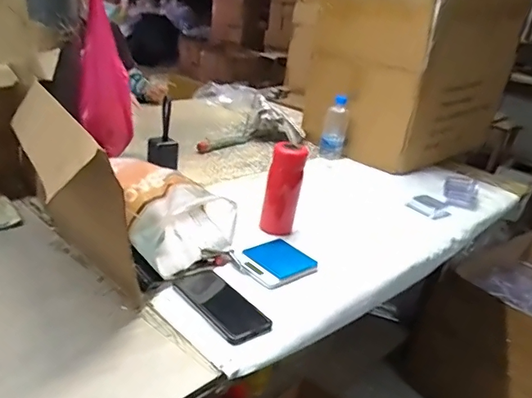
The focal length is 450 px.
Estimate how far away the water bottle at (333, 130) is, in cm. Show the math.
Endpoints: (342, 94), (328, 159)
Real size ~ 20.0 cm
Apparent size = sqrt((342 - 328)**2 + (159 - 94)**2) = 66 px
Distance = focal length * real size / apparent size = 450 * 20.0 / 66 = 136.4 cm
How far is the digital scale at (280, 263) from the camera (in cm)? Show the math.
Endpoints: (232, 255), (317, 269)
Real size ~ 15.5 cm
Apparent size = sqrt((317 - 232)**2 + (269 - 255)**2) = 86 px
Distance = focal length * real size / apparent size = 450 * 15.5 / 86 = 81.1 cm
